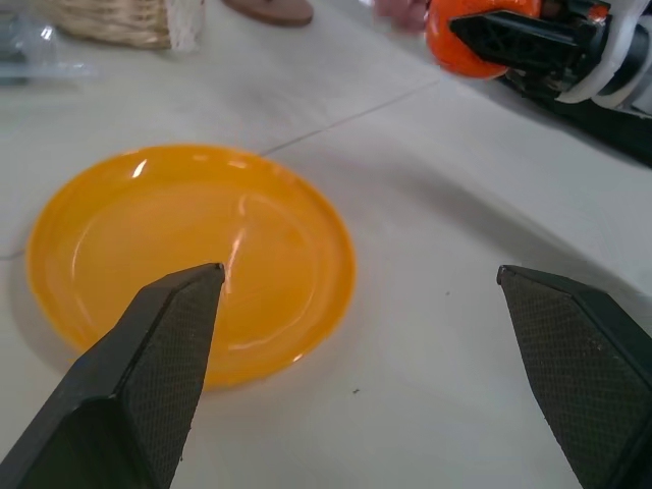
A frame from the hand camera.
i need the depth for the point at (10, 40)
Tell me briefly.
Estimated at 12.6 inches.
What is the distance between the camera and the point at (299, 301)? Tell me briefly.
The camera is 10.4 inches from the point at (299, 301).
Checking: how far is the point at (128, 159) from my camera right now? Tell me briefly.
Close to 11.4 inches.
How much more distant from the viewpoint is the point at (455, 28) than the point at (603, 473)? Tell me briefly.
Close to 7.6 inches.
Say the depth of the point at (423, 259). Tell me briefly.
About 13.2 inches from the camera.
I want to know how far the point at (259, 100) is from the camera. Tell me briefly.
Somewhere near 16.9 inches.
